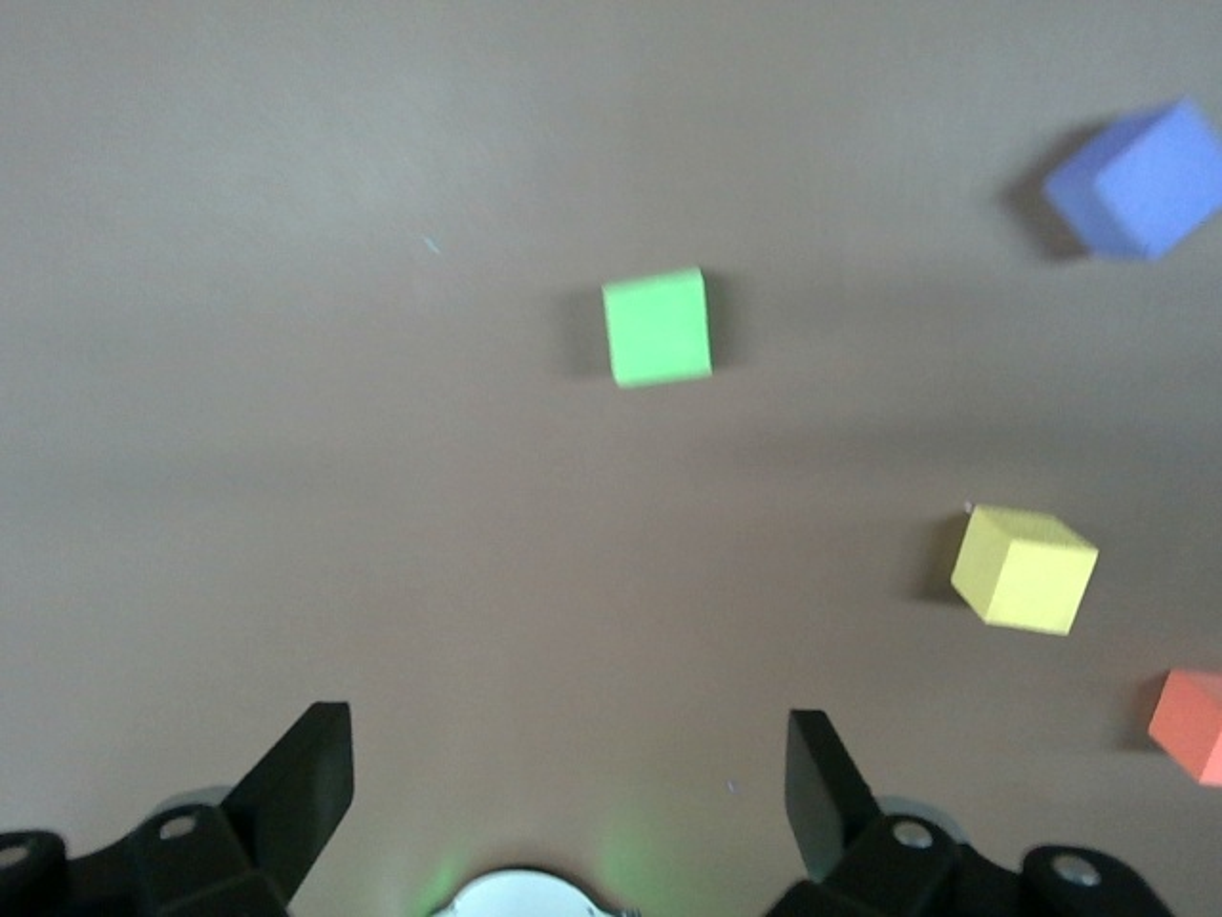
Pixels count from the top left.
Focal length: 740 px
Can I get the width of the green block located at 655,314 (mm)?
The green block located at 655,314: about 60 mm.
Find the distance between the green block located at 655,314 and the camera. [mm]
Roughly 445 mm from the viewpoint.
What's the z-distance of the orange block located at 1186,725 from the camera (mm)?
Maybe 557 mm.
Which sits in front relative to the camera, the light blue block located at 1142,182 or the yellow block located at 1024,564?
It's the light blue block.
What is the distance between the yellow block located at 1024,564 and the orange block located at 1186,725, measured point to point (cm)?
roughly 21.9 cm
